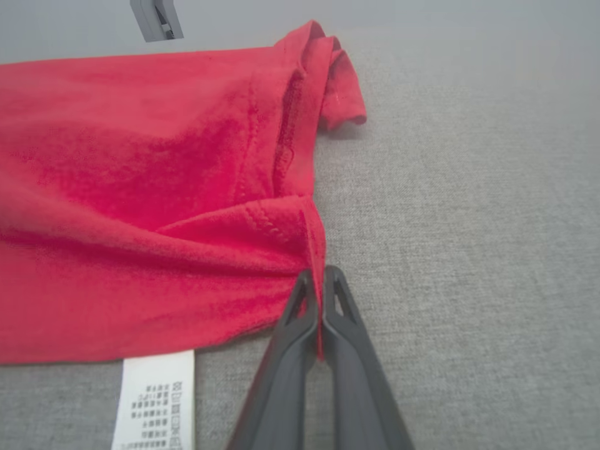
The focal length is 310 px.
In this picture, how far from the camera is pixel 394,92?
Approximately 19.0 centimetres.
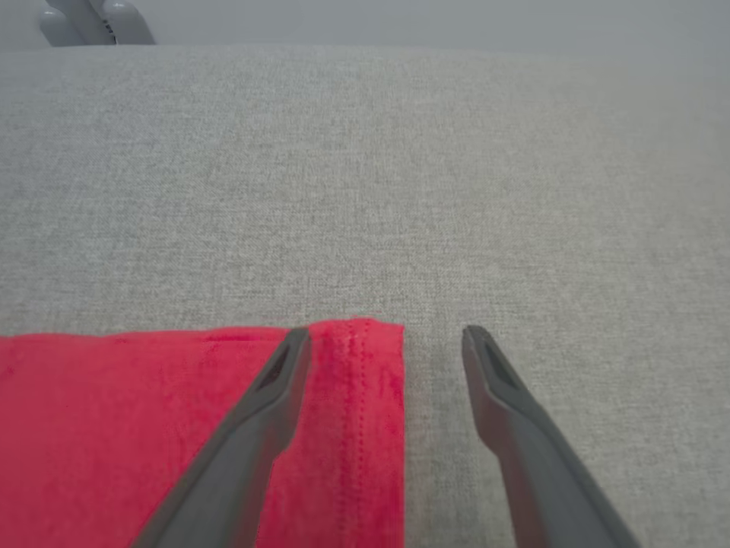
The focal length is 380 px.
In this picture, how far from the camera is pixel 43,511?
Approximately 9.5 centimetres.
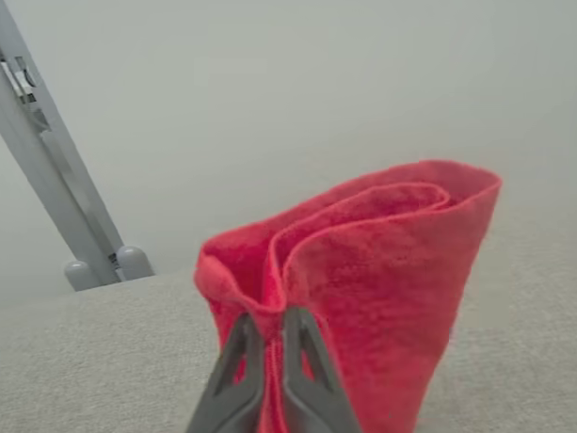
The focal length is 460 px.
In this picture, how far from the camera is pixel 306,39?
Approximately 52.2 centimetres.
